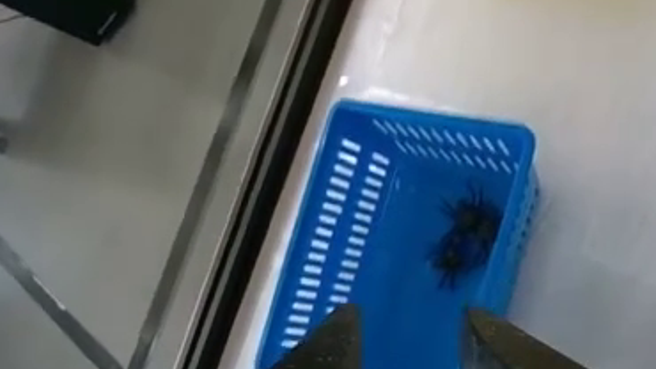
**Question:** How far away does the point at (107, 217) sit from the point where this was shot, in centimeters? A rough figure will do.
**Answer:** 212 centimeters from the camera.

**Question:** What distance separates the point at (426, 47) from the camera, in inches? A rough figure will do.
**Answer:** I'd estimate 14 inches.

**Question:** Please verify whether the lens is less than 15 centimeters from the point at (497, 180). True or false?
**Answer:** false

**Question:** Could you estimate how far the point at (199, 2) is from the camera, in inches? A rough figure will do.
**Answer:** That's 81 inches.

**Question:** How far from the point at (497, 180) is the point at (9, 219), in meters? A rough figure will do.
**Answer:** About 2.75 meters, straight-line.

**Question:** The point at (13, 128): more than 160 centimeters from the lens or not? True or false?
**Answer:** true

